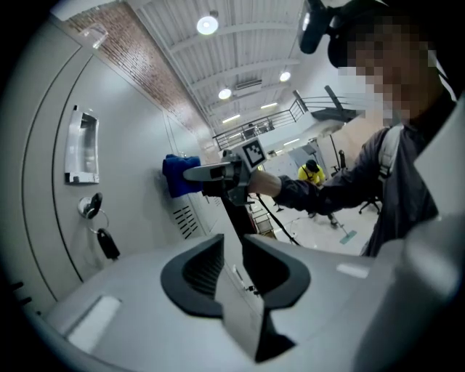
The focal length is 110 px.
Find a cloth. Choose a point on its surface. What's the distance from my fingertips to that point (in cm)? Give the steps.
Where the fingertips would meet: at (241, 234), depth ≈ 11.0 cm
Cloth: at (179, 174), depth ≈ 18.9 cm
Ahead = object depth - fingertip depth = 18.9 - 11.0 = 7.9 cm
Right of the fingertips ≈ -10.9 cm
Down from the fingertips ≈ -7.3 cm
Total distance = √(ahead² + right² + down²) = √(7.9² + (-10.9)² + (-7.3)²) = 15.3 cm
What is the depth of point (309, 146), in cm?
288.6
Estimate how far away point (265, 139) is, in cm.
434.7
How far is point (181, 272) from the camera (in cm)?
4.5
